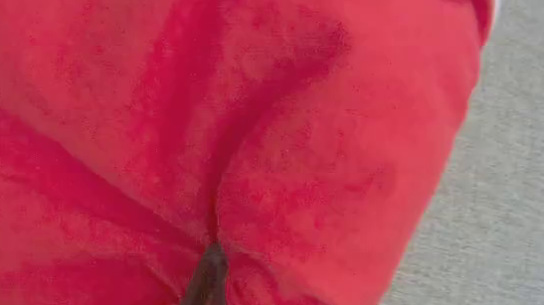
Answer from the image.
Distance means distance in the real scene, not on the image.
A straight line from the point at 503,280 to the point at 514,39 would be 8.5 cm long.
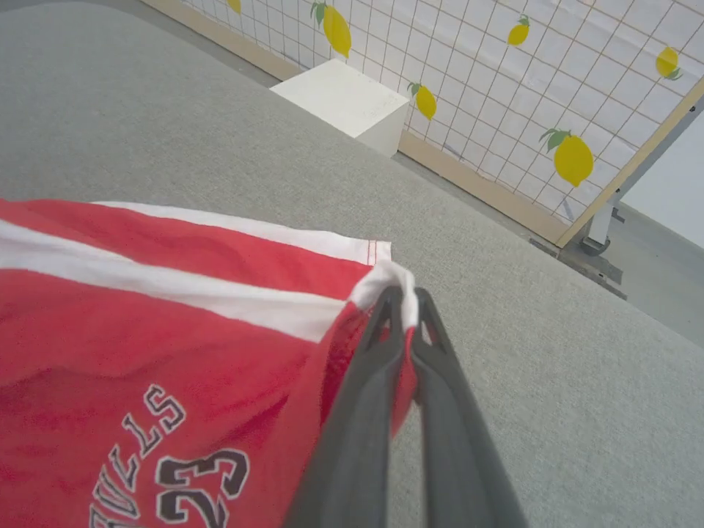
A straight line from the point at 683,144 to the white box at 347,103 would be 68.5 cm long.
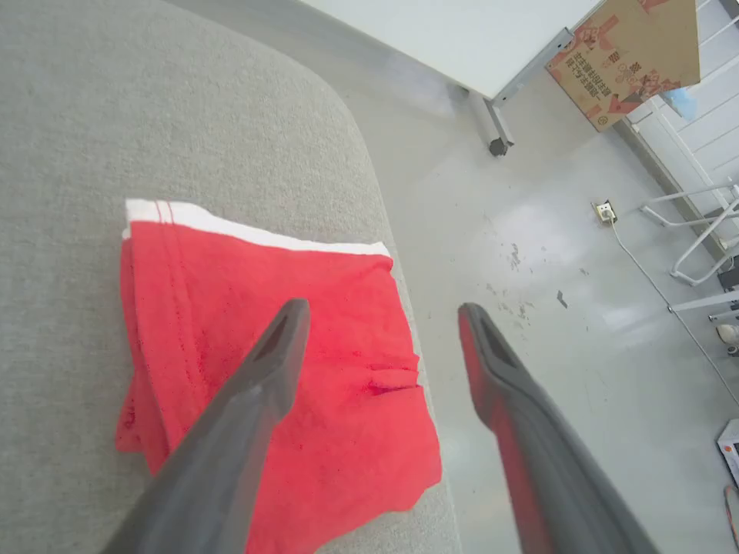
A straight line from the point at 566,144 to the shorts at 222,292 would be 211.7 cm long.
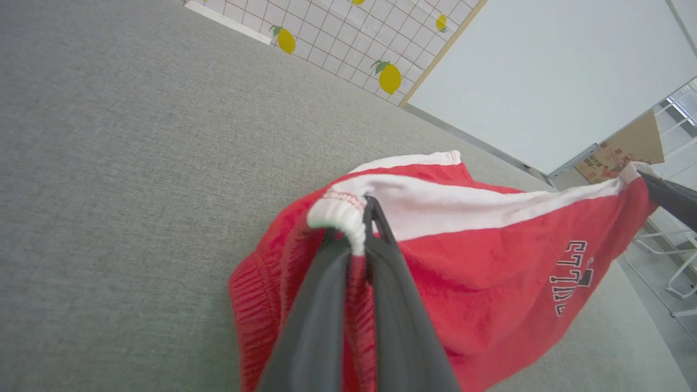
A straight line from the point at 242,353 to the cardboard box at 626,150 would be 323.0 cm long.
